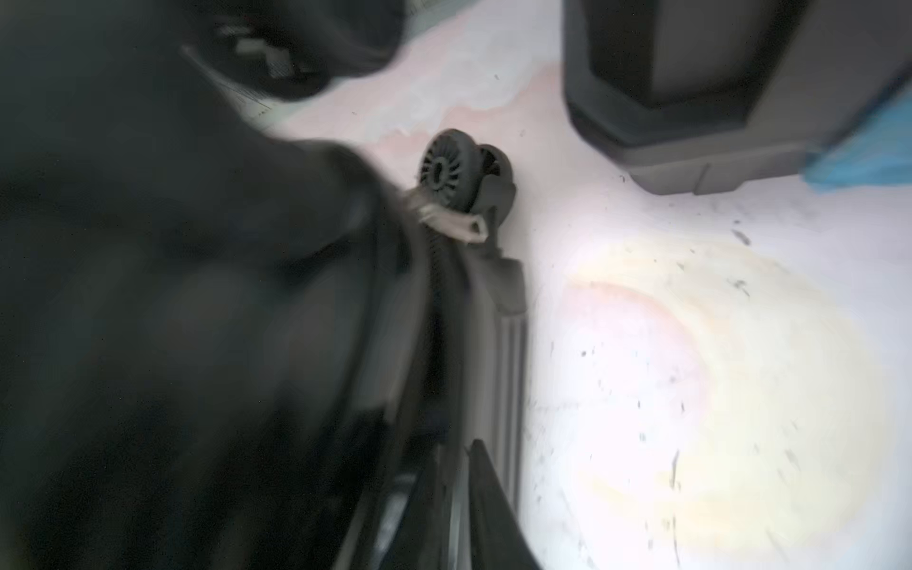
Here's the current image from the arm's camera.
from the fingertips, is the wheel near (447, 169) under 30 centimeters away
Return JSON. Answer: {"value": true}
